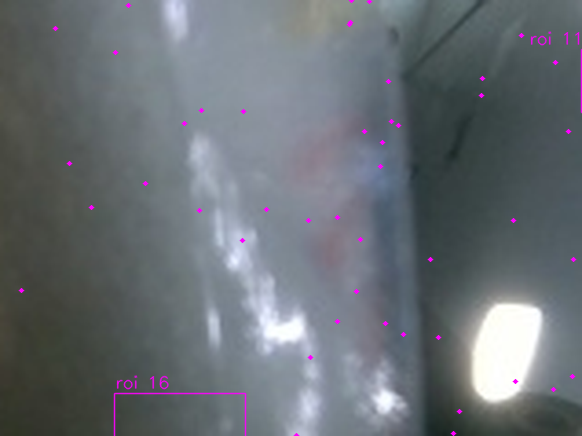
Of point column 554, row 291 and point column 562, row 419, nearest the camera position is point column 562, row 419.
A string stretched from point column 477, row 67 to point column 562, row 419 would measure 3.23 metres.
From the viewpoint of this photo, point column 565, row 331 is 2.37 metres away.
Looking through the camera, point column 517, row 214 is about 2.74 metres away.
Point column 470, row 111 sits 3.15 metres from the camera.
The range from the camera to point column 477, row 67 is 3.19 metres.
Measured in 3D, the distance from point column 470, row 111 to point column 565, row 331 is 1.05 metres.
